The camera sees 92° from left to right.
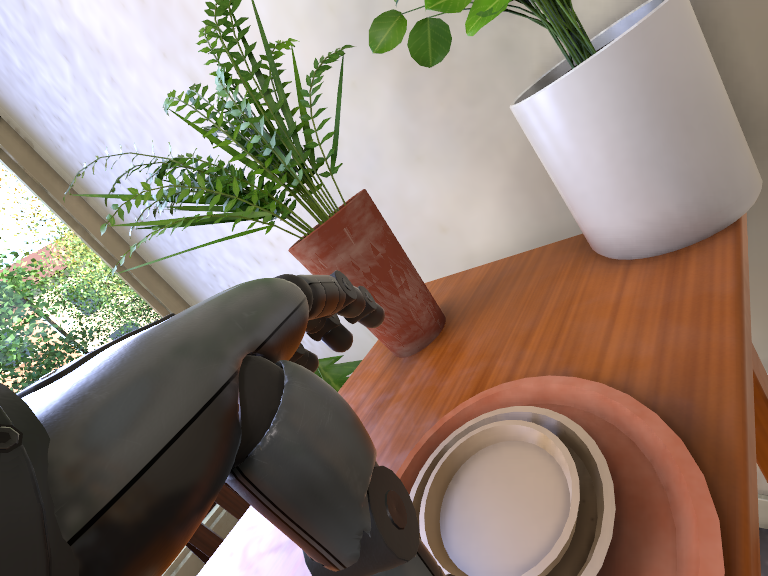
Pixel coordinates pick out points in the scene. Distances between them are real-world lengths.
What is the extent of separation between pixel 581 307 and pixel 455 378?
14.4cm

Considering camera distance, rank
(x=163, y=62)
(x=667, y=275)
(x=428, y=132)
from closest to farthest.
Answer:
1. (x=667, y=275)
2. (x=428, y=132)
3. (x=163, y=62)

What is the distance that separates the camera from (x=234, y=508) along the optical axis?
1.14 metres

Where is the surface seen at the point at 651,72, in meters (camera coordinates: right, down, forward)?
(0.202, -0.162, 0.281)

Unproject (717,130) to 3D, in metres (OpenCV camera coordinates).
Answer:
(0.267, -0.126, 0.299)

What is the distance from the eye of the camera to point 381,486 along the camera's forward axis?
0.319ft

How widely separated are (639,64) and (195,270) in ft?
5.27

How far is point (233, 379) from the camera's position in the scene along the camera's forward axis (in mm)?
76

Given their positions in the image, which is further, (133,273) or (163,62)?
(133,273)

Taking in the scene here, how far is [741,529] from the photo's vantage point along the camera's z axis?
17.0 cm

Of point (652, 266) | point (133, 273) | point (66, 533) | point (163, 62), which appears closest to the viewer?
point (66, 533)

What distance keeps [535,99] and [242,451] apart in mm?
355

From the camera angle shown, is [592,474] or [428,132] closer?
[592,474]

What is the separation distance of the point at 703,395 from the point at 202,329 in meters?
0.28

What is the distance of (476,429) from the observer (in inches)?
11.07

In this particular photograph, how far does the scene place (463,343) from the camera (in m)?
0.45

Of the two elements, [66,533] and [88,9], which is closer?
[66,533]

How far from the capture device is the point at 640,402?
247 mm

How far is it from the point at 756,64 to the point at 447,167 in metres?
0.35

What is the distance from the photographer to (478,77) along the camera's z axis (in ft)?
1.58

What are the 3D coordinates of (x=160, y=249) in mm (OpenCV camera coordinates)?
(-974, -168, 1625)

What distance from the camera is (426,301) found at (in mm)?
496

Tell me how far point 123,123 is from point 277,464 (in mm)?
1343
